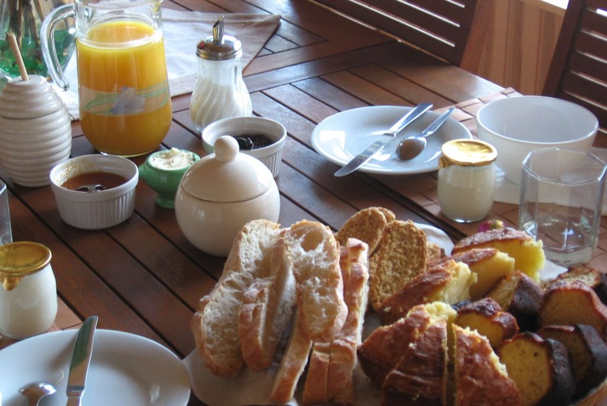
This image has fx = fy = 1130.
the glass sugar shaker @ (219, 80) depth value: 137.8 cm
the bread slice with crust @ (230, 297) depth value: 106.5 cm
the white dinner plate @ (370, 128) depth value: 141.9 cm
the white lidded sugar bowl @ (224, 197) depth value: 116.1 cm
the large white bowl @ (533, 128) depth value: 137.2 cm
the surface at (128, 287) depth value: 114.2 cm
